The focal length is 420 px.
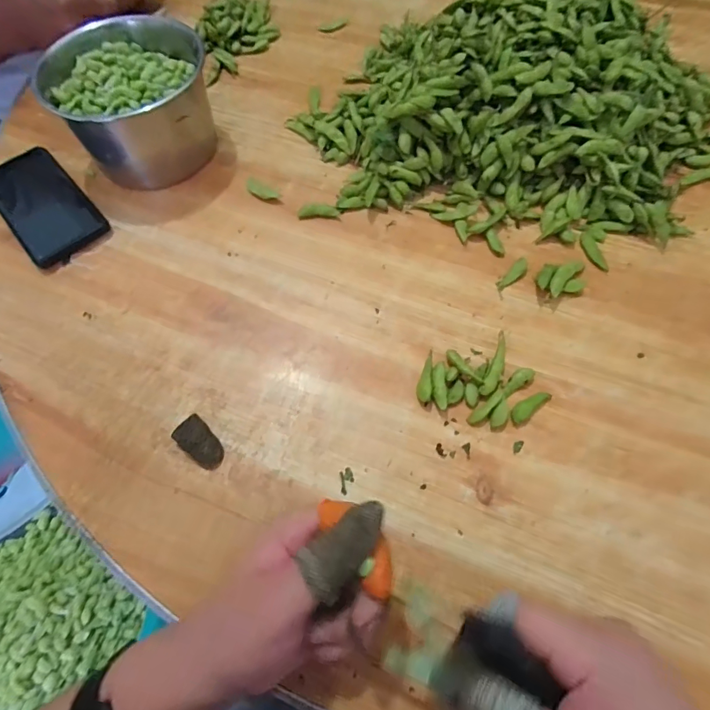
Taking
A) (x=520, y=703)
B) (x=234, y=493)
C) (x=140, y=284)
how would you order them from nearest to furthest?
(x=520, y=703) < (x=234, y=493) < (x=140, y=284)

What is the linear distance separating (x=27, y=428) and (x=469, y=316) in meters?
0.371

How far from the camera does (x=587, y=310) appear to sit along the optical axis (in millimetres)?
371

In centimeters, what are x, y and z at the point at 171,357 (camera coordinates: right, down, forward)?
(-15.6, 0.2, 35.0)

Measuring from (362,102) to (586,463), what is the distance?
1.299 feet

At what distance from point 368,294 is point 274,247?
104mm

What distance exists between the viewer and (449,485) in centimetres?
30.7

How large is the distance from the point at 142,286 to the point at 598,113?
1.468 feet

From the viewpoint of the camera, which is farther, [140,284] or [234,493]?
[140,284]

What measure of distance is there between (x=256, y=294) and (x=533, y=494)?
271 mm

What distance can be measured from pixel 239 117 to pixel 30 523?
56.0 centimetres

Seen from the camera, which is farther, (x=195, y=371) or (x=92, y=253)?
(x=92, y=253)

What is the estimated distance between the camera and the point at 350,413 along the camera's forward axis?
0.331 meters

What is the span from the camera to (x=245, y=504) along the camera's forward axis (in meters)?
0.300

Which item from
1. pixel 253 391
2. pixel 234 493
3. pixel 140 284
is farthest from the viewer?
pixel 140 284

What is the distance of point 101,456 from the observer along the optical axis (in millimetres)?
311

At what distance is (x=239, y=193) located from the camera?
0.428 m

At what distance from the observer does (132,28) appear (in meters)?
0.385

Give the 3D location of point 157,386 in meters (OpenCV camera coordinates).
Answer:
(-0.163, 0.025, 0.338)

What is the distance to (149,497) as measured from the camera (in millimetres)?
301

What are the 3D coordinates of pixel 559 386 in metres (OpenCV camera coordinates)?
(0.159, 0.024, 0.341)

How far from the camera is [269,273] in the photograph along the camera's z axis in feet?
1.264

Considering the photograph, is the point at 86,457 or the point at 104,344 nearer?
the point at 86,457
